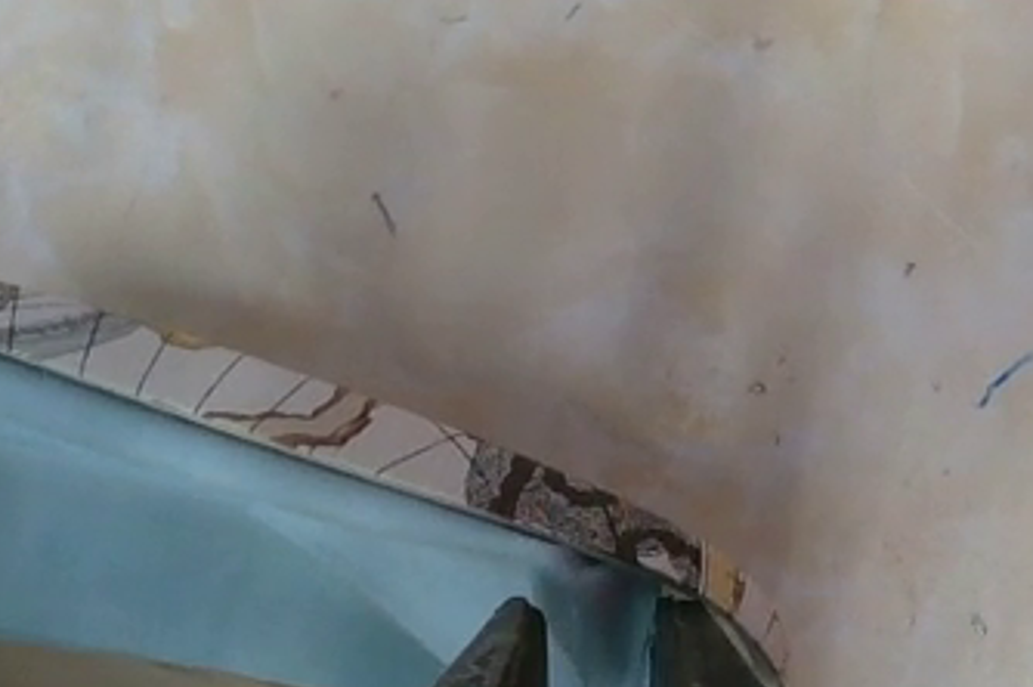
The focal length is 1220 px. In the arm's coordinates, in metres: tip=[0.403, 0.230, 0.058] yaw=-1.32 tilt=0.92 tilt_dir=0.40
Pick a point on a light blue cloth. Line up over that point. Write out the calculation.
Light blue cloth: at (57, 512)
Where the gripper would land: (609, 621)
Error right in the picture ≈ -0.087 m
Error up in the picture ≈ 0.012 m
Picture right, in the arm's axes = (cos(yaw), sin(yaw)) = (cos(-1.32), sin(-1.32)) = (0.248, -0.969)
Picture up, in the arm's axes = (-sin(yaw), cos(yaw)) = (0.969, 0.248)
Move = error right * picture right + error up * picture up = -0.087 * (0.248, -0.969) + 0.012 * (0.969, 0.248) = (-0.010, 0.087) m
Goal = tip + move = (0.403, 0.230) + (-0.010, 0.087) = (0.393, 0.317) m
Length of the move = sqrt((-0.010)^2 + 0.087^2) = 0.088 m
Lined up already (within 0.02 m)? 0.088 >= 0.02, so no
